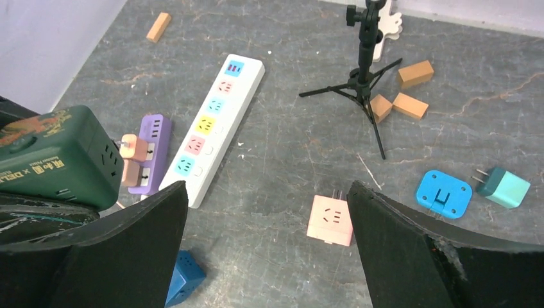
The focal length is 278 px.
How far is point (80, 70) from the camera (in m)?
0.69
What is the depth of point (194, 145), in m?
0.51
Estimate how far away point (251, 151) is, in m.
0.51
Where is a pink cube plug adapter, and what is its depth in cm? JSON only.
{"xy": [330, 220], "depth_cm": 38.1}
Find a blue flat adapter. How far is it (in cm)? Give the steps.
Position in the image: (442, 192)
Opposite edges: (436, 212), (451, 175)
Span in the image = √((451 − 436)² + (212 − 175)²) = 40 px
True span ≈ 5.9 cm
Distance from the camera = focal length × true span / span in the image = 278 × 5.9 / 40 = 41.0 cm
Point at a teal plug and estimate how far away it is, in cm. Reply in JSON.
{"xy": [506, 187], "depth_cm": 37.0}
